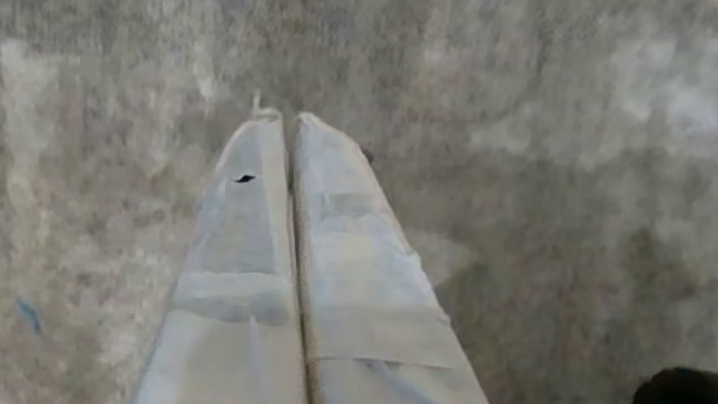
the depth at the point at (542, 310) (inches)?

24.0 in

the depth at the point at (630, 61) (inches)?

23.3 in

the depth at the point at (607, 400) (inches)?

24.7 in

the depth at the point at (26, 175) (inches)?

20.9 in

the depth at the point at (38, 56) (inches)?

20.5 in

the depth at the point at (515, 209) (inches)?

23.4 in

